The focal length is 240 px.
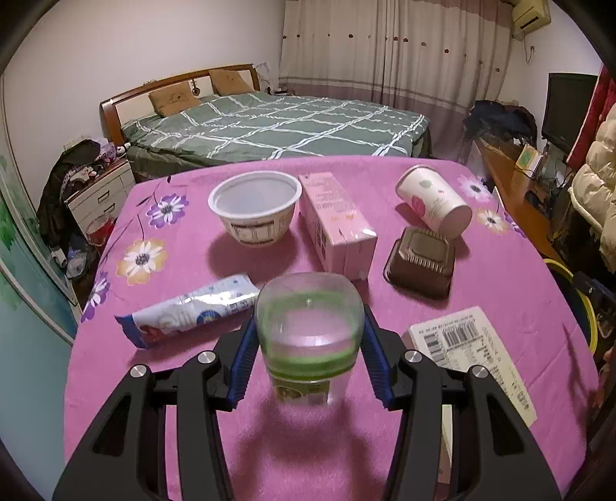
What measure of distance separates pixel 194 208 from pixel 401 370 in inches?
11.97

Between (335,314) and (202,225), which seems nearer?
(335,314)

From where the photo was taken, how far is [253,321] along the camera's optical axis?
10.2 centimetres

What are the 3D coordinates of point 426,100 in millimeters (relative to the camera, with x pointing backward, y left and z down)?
(-2113, -1435, -1838)

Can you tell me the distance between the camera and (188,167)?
3.448 feet

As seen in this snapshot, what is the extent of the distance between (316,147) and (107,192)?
1.530 meters

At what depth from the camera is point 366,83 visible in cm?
236.4

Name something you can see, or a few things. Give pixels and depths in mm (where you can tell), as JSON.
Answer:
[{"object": "tipped paper cup", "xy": [432, 201], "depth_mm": 240}, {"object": "clear plastic cup", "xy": [308, 308]}, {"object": "pink tablecloth", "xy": [500, 277], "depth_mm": 211}, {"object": "barcoded white box", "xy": [473, 358], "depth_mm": 121}, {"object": "pink carton", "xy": [335, 227], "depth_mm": 191}, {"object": "green bed", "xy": [277, 127], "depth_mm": 1210}]

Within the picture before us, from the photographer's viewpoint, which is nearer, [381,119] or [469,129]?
[381,119]

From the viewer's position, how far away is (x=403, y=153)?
88.1 cm

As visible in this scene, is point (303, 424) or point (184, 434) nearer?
point (184, 434)

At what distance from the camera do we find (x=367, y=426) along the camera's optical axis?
0.407 ft

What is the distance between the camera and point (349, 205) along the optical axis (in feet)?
0.705

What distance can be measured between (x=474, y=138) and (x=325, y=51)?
2183 millimetres

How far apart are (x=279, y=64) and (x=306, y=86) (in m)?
0.591

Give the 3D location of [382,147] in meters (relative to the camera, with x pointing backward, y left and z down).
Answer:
(-0.920, -0.332, -0.463)

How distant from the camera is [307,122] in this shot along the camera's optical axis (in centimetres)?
130.3

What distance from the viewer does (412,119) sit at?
1.542 meters
